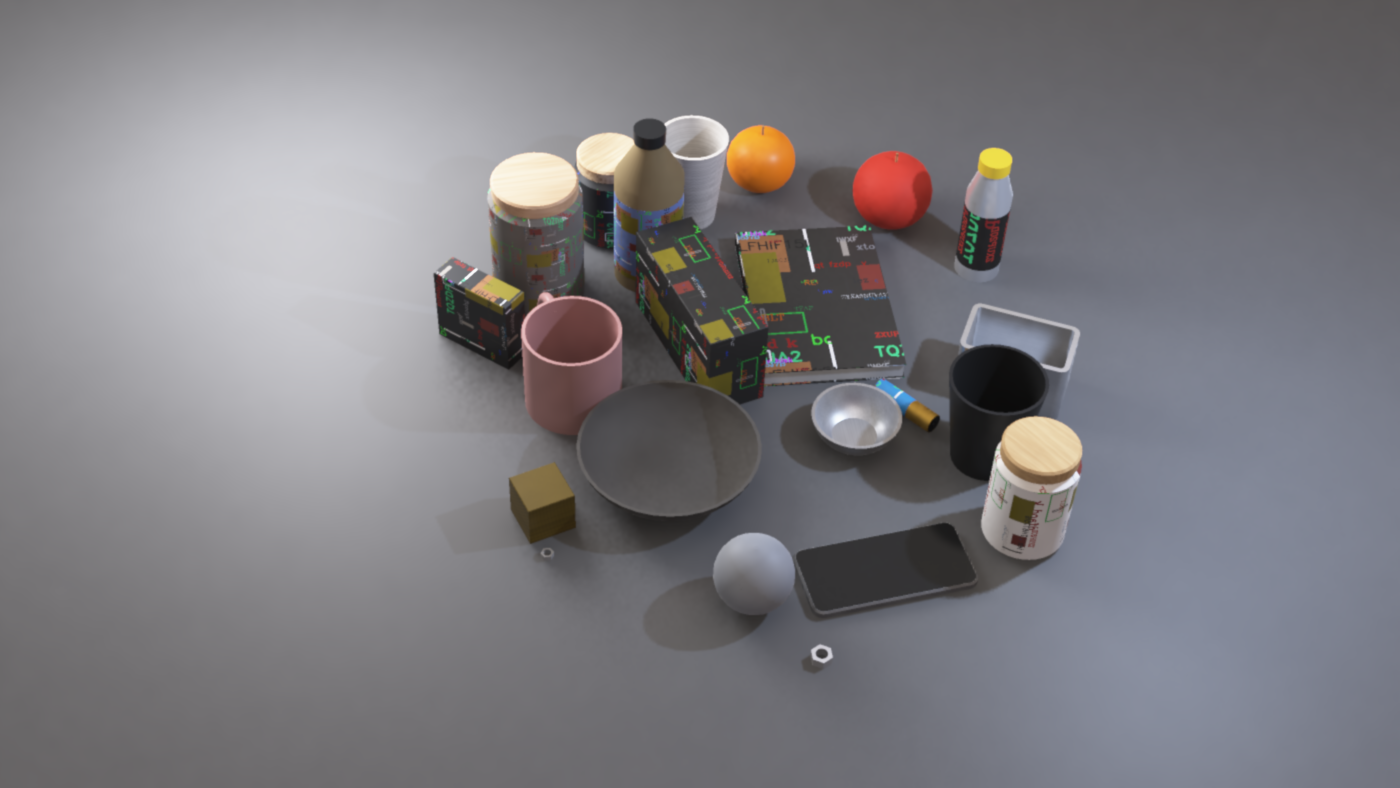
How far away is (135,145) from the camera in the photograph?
195.9 cm

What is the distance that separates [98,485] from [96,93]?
56.4 cm

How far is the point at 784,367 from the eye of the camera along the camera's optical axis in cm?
173.5

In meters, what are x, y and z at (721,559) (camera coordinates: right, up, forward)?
(0.017, -0.133, 1.531)

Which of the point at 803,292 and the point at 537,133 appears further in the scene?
the point at 537,133

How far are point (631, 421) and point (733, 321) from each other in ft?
0.417

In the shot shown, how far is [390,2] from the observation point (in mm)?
2149

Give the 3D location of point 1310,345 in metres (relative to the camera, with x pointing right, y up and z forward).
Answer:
(0.578, 0.046, 1.801)

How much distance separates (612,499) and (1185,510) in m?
0.499

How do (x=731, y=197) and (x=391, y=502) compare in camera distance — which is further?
(x=731, y=197)

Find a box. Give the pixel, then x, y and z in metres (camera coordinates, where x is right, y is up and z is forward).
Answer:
[480, 312], at (-0.198, 0.074, 1.717)

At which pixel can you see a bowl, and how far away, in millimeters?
(669,449), 1679 millimeters

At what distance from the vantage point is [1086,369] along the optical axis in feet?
5.806

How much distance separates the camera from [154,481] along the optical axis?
5.385ft

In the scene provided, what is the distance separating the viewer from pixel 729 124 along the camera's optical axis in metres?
2.011

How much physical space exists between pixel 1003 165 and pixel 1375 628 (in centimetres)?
52.6

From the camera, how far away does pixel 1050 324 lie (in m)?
1.719

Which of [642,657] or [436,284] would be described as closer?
[642,657]

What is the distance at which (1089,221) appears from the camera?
191.8cm
